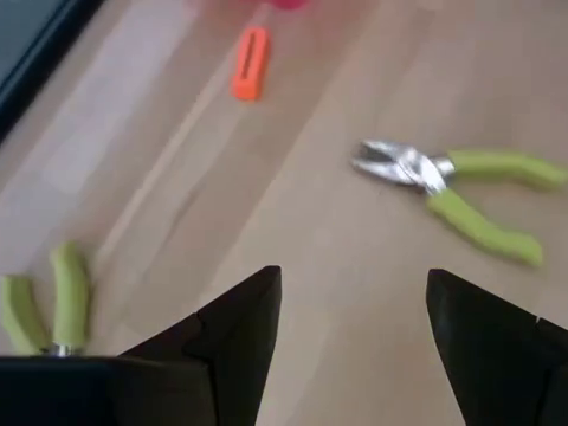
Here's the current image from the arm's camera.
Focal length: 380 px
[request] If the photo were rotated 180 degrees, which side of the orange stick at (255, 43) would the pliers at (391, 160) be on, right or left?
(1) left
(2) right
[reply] (1) left
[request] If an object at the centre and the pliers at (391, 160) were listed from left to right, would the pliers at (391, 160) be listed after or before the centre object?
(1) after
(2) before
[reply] (1) after
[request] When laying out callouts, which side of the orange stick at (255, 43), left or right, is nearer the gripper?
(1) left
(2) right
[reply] (2) right
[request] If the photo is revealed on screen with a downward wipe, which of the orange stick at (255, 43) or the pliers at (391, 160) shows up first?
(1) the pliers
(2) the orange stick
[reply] (2) the orange stick
